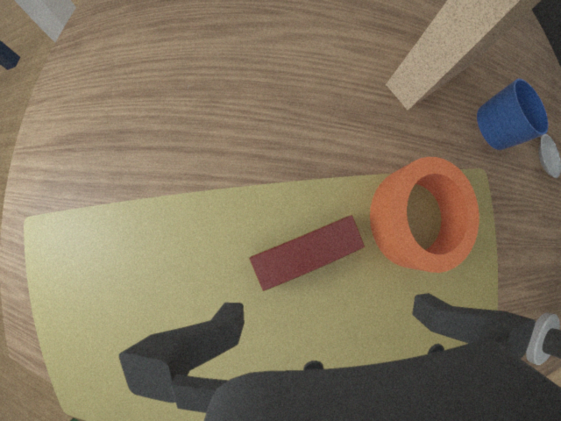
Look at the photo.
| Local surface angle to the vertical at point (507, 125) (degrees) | 2 |
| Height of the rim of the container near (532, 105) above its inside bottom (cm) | 7.7 |
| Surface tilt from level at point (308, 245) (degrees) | 0 |
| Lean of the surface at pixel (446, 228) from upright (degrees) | 0 |
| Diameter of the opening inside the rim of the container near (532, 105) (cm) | 7.2 |
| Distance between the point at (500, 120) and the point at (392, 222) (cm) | 22.2 |
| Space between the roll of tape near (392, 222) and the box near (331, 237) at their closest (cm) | 2.1 |
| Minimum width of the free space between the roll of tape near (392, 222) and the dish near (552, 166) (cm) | 23.9 |
